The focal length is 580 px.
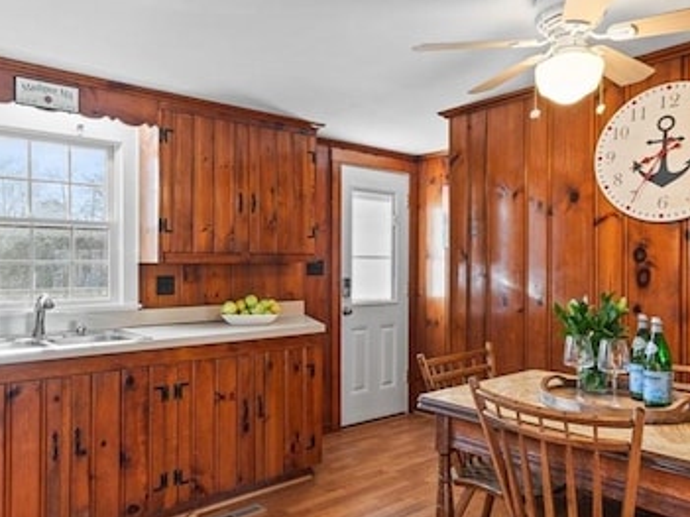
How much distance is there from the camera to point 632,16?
2.39 meters

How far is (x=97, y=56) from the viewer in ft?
8.88

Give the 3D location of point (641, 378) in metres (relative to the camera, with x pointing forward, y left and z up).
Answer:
(2.06, -1.02, -0.42)

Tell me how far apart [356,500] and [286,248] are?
1.57 m

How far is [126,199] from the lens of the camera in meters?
3.24

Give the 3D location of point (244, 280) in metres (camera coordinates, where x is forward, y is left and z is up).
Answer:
(3.77, 0.67, -0.14)

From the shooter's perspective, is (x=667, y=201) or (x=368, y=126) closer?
(x=667, y=201)

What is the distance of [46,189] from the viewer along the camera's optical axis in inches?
119

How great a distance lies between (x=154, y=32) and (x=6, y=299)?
155cm

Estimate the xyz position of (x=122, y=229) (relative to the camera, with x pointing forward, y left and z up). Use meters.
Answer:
(3.23, 1.27, 0.16)

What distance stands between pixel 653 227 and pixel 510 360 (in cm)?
108

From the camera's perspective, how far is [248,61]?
9.19ft

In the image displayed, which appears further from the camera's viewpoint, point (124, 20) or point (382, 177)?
point (382, 177)

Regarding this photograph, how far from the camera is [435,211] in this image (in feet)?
16.5

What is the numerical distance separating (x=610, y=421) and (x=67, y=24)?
7.99 feet

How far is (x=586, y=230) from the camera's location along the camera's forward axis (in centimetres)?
313

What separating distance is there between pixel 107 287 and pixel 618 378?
2.59 m

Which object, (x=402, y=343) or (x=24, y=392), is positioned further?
(x=402, y=343)

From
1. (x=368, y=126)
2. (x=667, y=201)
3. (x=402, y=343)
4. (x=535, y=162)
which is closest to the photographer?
(x=667, y=201)

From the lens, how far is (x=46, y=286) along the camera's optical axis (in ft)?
9.89

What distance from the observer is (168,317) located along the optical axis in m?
3.37

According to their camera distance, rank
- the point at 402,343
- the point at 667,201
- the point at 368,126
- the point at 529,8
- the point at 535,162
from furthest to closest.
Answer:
the point at 402,343, the point at 368,126, the point at 535,162, the point at 667,201, the point at 529,8

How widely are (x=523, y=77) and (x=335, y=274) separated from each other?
198cm
